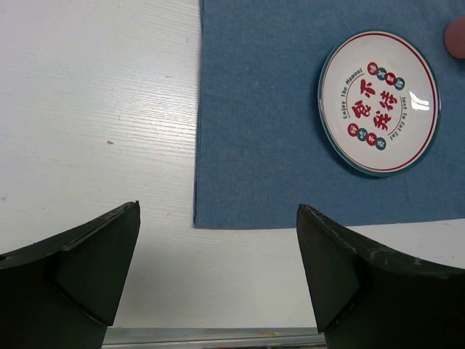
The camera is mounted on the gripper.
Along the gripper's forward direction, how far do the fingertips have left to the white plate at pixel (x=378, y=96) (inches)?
10.4 in from the fingertips.
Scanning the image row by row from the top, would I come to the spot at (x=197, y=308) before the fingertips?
No.
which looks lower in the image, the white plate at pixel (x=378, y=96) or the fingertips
The fingertips are lower in the image.
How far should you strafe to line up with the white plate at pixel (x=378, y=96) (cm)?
I'd say 21.9 cm right.
